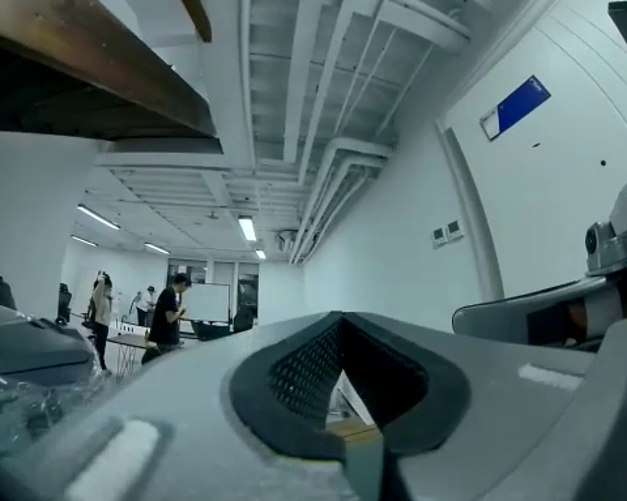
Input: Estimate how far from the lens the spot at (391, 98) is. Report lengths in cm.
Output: about 109cm
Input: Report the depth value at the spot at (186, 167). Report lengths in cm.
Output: about 158cm
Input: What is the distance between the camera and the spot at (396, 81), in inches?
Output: about 37in
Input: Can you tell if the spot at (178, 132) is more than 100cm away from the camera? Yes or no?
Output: yes
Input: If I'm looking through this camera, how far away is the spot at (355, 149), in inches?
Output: about 48in
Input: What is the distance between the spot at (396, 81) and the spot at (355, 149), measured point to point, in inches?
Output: about 22in
